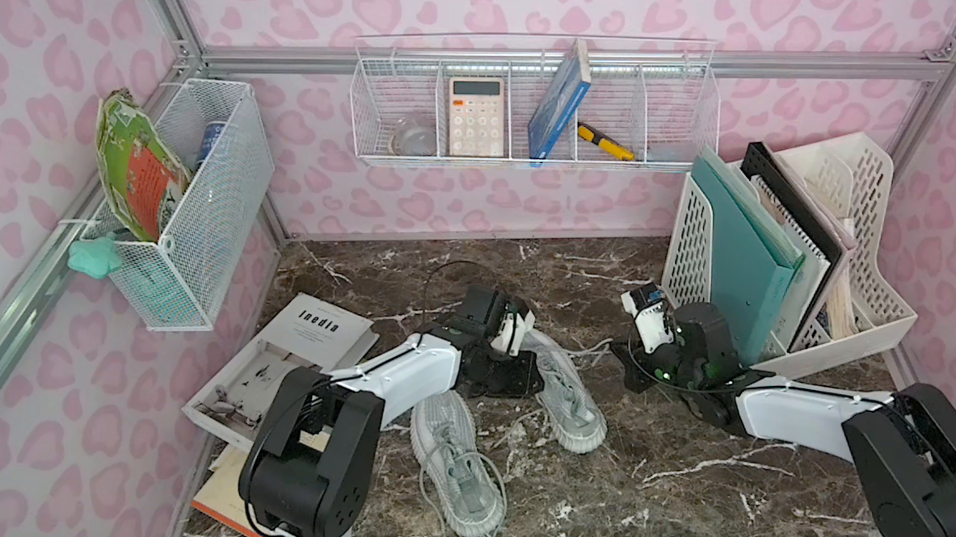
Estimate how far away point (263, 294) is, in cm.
120.6
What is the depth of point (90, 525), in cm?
75.9
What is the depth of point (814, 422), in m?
0.587
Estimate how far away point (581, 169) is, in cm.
116.0
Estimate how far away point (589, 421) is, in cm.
91.3
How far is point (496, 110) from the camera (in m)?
0.966
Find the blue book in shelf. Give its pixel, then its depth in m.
(566, 91), 0.893 m
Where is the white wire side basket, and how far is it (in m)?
(183, 281), 0.745 m
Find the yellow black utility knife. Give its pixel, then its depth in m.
(612, 145), 0.992 m
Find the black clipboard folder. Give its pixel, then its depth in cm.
(760, 161), 91.0 cm
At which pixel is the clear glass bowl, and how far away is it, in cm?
(414, 140), 94.6 cm
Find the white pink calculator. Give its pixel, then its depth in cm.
(476, 106), 96.4 cm
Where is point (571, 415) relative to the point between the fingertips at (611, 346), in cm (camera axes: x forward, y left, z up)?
-3.8, 6.4, -10.0
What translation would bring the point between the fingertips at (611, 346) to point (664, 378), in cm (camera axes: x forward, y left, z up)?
-11.6, -5.9, -3.3
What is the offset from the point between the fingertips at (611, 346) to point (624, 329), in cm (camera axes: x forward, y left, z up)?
14.2, -4.0, 1.6
